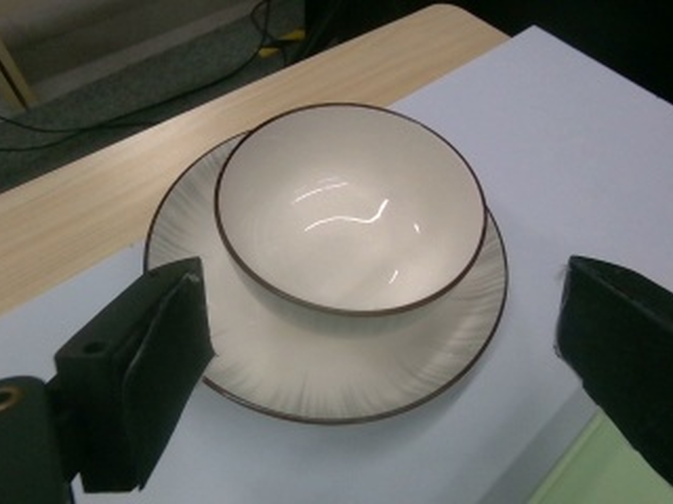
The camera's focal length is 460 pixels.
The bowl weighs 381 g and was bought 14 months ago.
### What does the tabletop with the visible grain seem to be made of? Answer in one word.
Wood

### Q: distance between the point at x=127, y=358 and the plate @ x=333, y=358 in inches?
6.5 inches

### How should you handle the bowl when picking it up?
Grip it gently and keep it level, since it looks breakable.

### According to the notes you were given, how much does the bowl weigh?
The bowl weighs 381 g.

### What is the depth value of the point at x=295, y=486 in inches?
7.7 inches

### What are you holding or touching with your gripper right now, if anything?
My gripper is open and doesn't appear to be holding anything.

